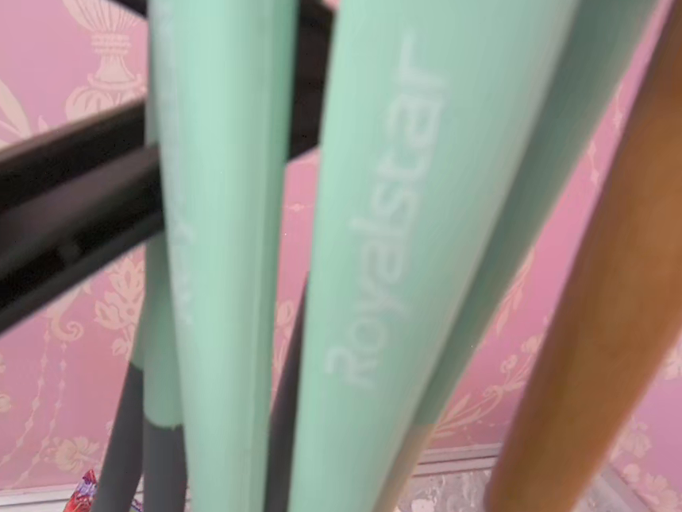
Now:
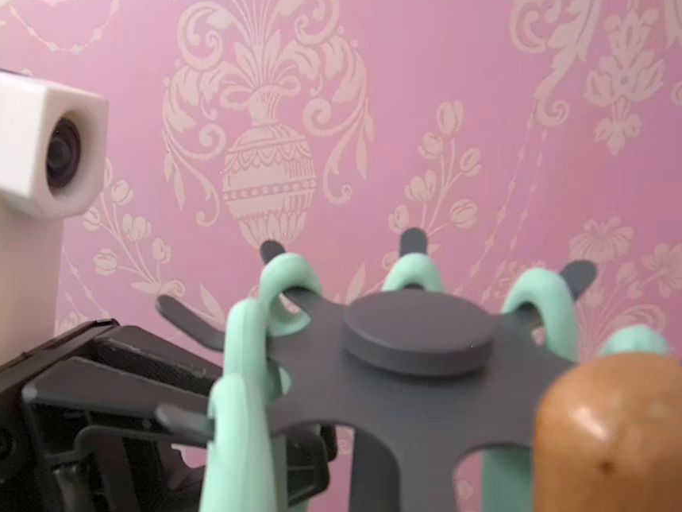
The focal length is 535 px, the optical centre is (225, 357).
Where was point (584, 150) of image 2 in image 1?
out of view
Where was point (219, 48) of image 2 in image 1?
out of view
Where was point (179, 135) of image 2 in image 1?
out of view
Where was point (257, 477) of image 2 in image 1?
moved
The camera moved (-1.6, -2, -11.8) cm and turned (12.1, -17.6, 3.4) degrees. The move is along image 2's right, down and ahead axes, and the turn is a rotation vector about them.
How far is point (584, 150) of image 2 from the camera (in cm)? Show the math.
Match in image 1: out of view, so can't triangulate
Depth ≈ 43.5 cm
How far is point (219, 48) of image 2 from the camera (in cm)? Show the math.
Match in image 1: out of view, so can't triangulate
Depth ≈ 42.5 cm
